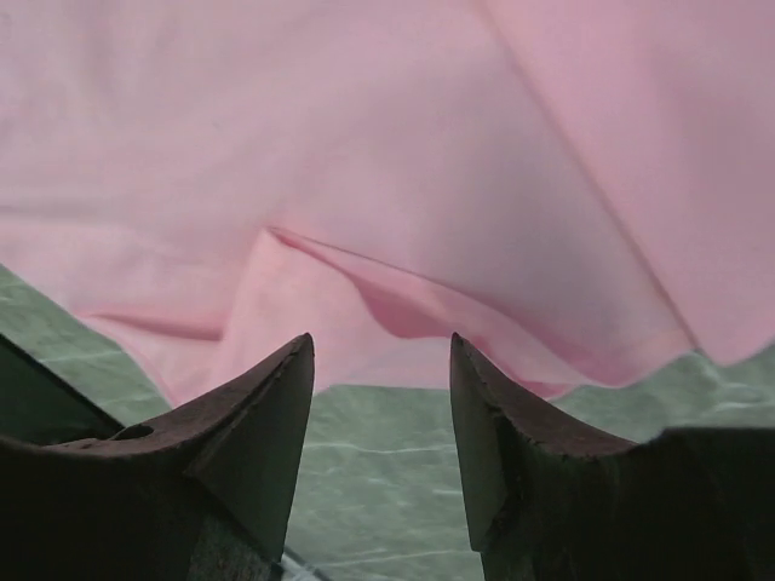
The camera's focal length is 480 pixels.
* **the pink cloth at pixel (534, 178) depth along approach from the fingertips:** 80mm
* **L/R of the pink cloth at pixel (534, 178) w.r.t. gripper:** right
